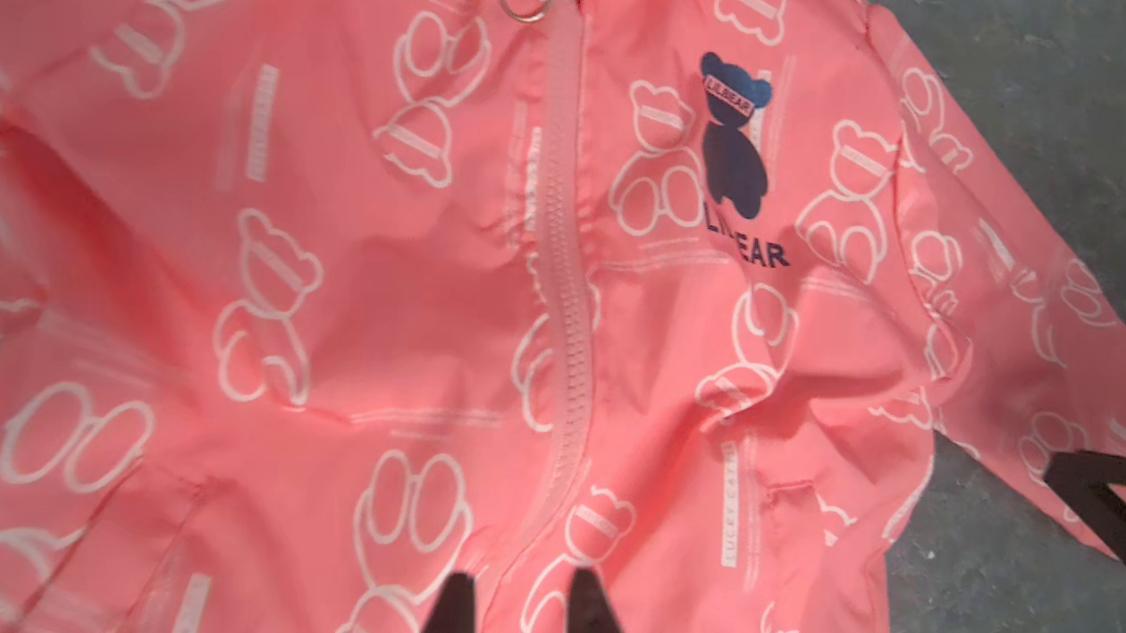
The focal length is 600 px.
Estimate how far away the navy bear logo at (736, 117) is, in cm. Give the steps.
True span: about 5.9 cm
Edges: (736, 65), (736, 208)
Span in the image = 208 - 65 = 143 px
Distance from the camera = focal length * true span / span in the image = 600 * 5.9 / 143 = 24.8 cm
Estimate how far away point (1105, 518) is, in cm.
26.7
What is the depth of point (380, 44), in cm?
21.6
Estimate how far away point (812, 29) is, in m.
0.271
